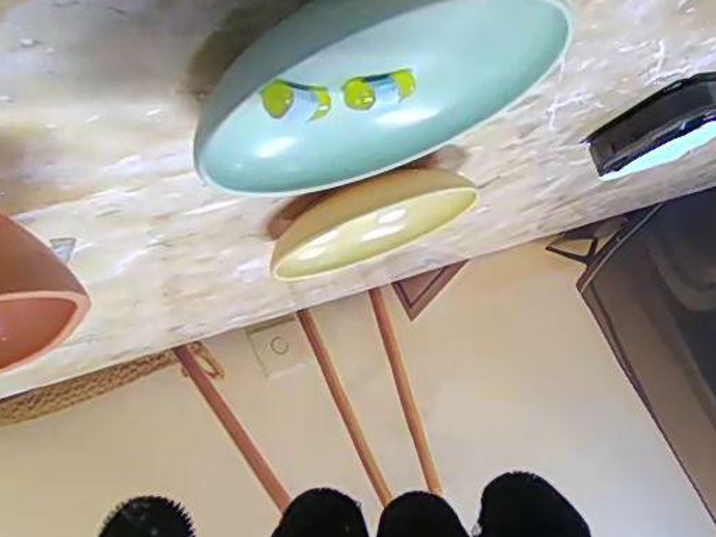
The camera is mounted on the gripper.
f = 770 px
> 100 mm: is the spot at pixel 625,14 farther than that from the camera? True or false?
true
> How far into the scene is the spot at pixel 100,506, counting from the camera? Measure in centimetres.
Depth: 52.0 cm.
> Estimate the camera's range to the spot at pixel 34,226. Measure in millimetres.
Somewhere near 250 mm.
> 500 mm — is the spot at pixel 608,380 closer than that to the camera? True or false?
false
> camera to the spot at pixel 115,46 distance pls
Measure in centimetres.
17.0 cm, roughly.
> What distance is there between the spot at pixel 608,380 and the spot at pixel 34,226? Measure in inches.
23.9 in or so.
